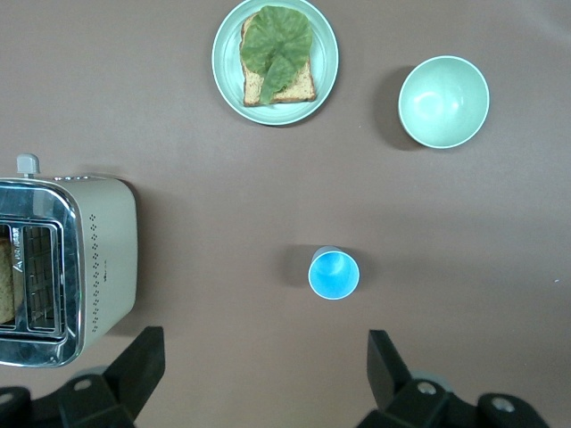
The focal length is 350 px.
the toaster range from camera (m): 0.443
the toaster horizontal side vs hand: left
